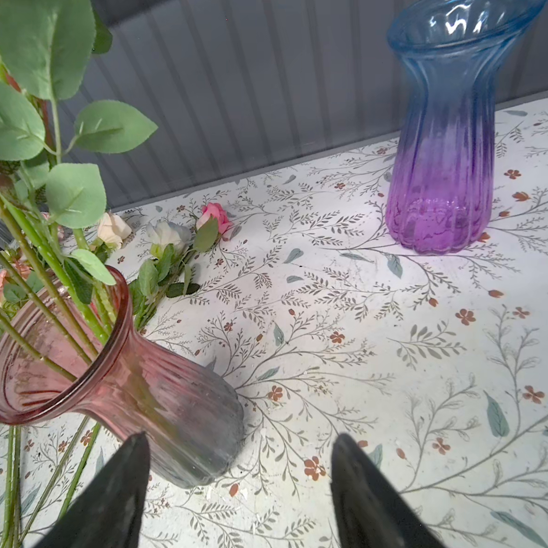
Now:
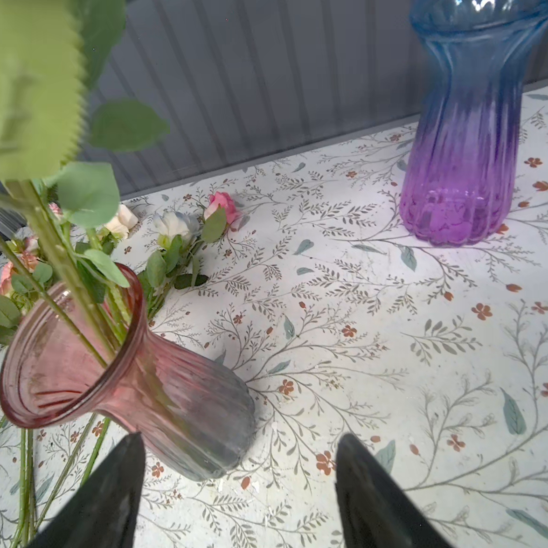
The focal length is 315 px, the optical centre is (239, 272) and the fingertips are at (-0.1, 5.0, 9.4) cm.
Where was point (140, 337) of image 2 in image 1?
[125, 336]
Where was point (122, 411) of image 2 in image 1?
[107, 412]
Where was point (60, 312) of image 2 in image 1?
[48, 313]
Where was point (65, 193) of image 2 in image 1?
[53, 194]
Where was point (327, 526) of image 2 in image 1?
[315, 532]
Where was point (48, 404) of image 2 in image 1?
[33, 402]
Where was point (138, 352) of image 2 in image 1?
[123, 351]
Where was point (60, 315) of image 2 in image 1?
[48, 316]
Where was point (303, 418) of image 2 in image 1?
[292, 423]
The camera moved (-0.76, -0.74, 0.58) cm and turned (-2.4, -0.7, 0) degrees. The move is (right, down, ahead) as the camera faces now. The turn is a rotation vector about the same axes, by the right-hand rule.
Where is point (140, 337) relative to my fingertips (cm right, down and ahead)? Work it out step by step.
Match in image 1: (125, 336)
Lens distortion: small
Corrected for the turn = (125, 336) rotated by (2.4, 0.7, 0) degrees = (130, 322)
Disparity in y = 322 − 337 = -15 px
Pixels from centre = 322 − 272 = 50 px
Depth = (focal length × move down − pixels from centre × move ahead) ÷ disparity = (315 × (-0.74) − 50 × 0.58) ÷ (-15) = (-233.1 − 29) ÷ (-15) = -262.1 ÷ (-15) = 17.5 cm
Right of the camera ≈ -5.5 cm
Down from the camera ≈ 3.4 cm
From the fingertips = (right, down, depth) − fingertips = (-5.5, 3.4, 17.5) − (-0.1, 5.0, 9.4) = (-5.4, -1.6, 8.1) cm
Between the fingers? no
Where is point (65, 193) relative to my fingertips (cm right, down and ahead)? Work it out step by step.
Match in image 1: (53, 194)
Lens distortion: small, but non-square pixels can throw off triangulation
Depth by eye ≈ 15.3 cm
Right of the camera ≈ -8.4 cm
Down from the camera ≈ -3.6 cm
From the fingertips = (right, down, depth) − fingertips = (-8.4, -3.6, 15.3) − (-0.1, 5.0, 9.4) = (-8.3, -8.6, 5.9) cm
Between the fingers? no
